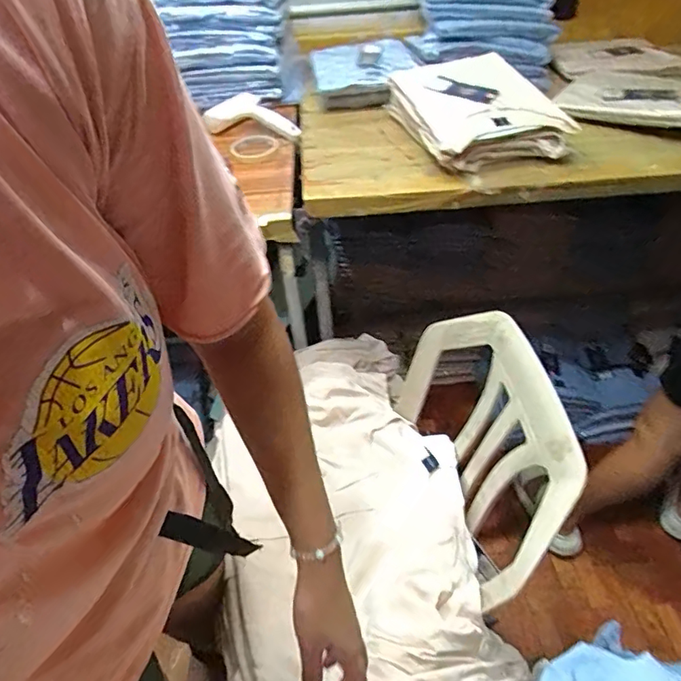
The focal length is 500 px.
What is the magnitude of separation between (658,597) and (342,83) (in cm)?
135.6

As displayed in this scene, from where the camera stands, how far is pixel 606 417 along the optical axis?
4.635 ft

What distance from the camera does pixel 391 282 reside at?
1.316 meters

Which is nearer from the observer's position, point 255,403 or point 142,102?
point 142,102

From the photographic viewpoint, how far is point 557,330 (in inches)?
63.08

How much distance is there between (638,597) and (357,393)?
0.871 metres

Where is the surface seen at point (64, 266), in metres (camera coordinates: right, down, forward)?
(-0.110, -0.029, 0.200)

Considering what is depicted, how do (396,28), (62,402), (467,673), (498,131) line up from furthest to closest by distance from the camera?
1. (396,28)
2. (498,131)
3. (467,673)
4. (62,402)

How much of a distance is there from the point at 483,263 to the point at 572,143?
21.24 inches

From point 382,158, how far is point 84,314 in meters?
0.730

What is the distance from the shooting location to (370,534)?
2.423ft

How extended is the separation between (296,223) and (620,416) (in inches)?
44.05

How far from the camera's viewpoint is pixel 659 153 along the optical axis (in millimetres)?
861

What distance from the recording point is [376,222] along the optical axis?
1.243 m

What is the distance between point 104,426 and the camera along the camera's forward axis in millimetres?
235

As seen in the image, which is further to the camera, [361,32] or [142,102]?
[361,32]

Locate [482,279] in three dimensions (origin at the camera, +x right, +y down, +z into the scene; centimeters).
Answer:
(40.2, -17.4, 142.0)

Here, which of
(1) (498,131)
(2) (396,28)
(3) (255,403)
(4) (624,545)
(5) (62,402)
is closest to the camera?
(5) (62,402)

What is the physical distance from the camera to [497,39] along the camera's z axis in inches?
40.07

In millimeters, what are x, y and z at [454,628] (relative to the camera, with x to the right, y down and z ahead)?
(135, 343, 597)

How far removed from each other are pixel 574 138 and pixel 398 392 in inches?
21.30

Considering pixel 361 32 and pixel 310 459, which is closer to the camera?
pixel 310 459

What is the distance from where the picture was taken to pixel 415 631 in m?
0.584
